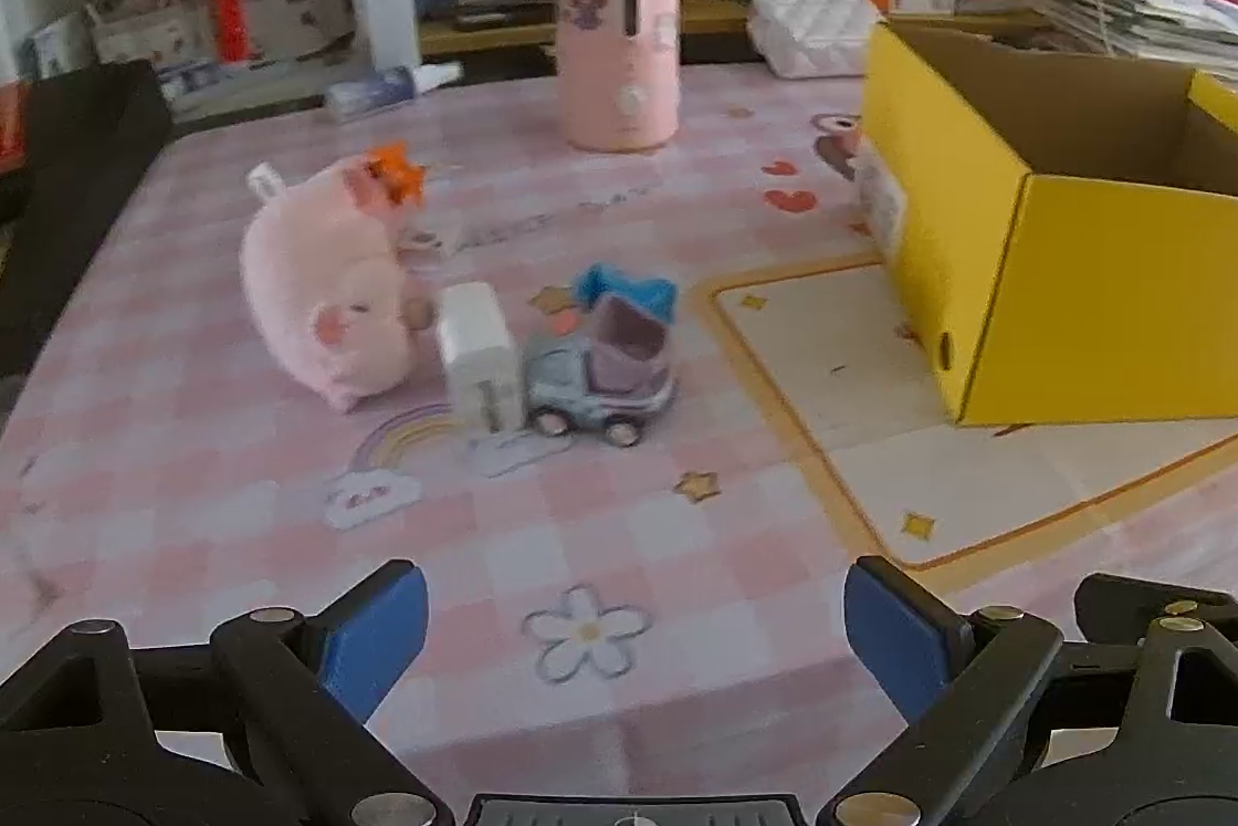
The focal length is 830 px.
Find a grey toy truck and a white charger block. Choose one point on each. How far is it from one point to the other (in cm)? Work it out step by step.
Grey toy truck: at (596, 368), depth ≈ 31.1 cm
White charger block: at (476, 356), depth ≈ 30.3 cm
Difference across the image ≈ 4.4 cm
Depth difference = 31.1 - 30.3 = 0.8 cm
Total distance = √(difference across the image² + depth difference²) = √(4.4² + 0.8²) = 4.5 cm
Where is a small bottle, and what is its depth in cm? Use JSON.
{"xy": [387, 86], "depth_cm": 61.6}
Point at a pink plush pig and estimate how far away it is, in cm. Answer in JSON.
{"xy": [333, 291], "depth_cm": 31.8}
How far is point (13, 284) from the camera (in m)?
0.404
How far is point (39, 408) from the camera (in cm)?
33.7
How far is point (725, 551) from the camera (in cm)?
28.1
